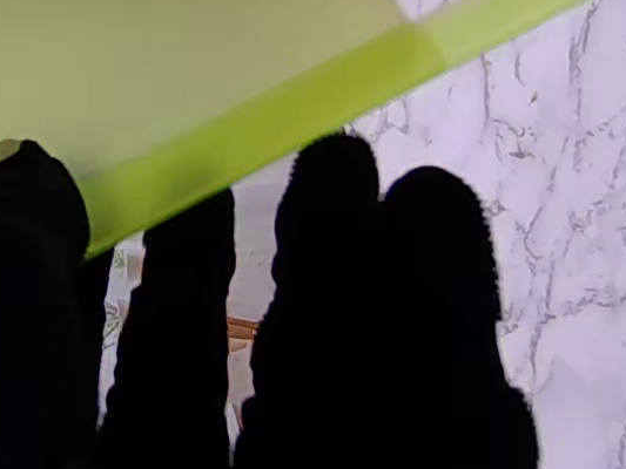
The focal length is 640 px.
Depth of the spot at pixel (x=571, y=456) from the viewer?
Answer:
Maybe 37.3 centimetres.
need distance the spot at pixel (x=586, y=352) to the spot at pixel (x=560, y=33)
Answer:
approx 15.5 centimetres
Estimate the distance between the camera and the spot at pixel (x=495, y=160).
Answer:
41.4 centimetres, roughly.
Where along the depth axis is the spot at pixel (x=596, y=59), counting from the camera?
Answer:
About 33.2 centimetres.
